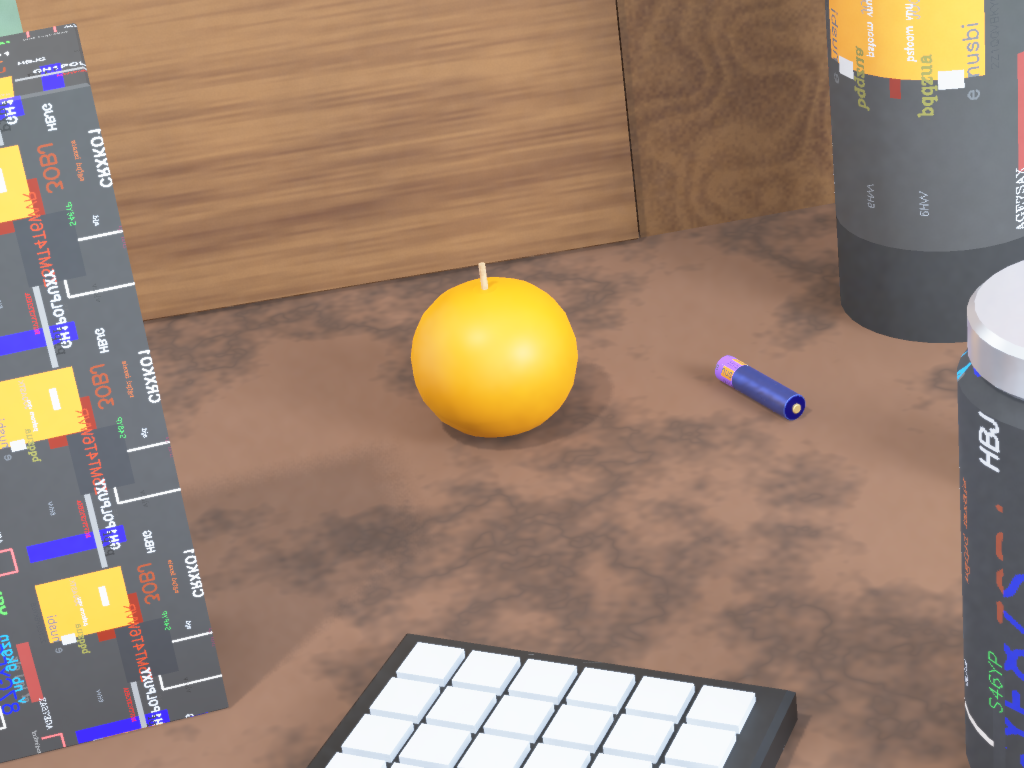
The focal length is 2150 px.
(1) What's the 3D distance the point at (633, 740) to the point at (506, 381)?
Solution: 7.9in
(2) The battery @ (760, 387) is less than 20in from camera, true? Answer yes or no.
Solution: No
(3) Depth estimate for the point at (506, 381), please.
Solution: 31.1in
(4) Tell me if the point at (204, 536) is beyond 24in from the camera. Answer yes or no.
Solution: Yes
